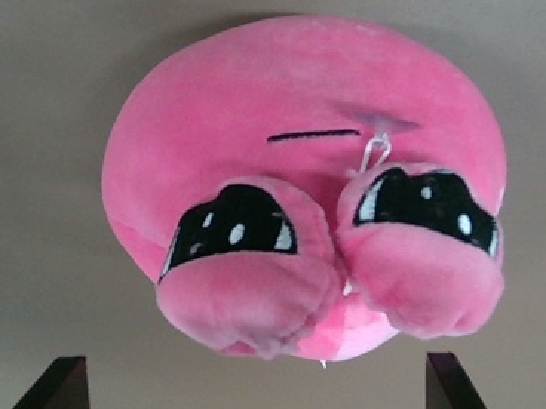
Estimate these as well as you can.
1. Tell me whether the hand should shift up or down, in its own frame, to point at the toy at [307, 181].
up
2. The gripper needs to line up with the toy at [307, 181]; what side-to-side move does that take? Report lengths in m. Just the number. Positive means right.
+0.015
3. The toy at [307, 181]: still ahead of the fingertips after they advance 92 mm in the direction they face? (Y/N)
N
